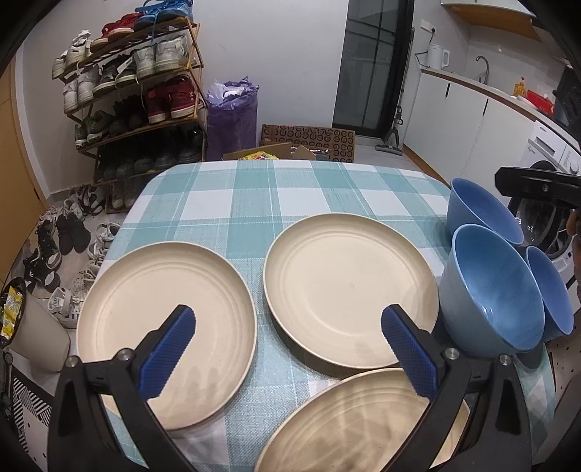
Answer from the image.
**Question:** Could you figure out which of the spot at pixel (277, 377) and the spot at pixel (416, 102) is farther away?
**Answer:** The spot at pixel (416, 102)

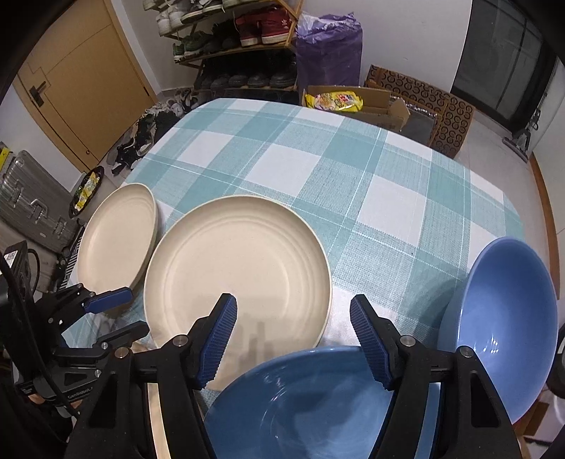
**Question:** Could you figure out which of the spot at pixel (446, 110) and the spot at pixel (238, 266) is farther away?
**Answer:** The spot at pixel (446, 110)

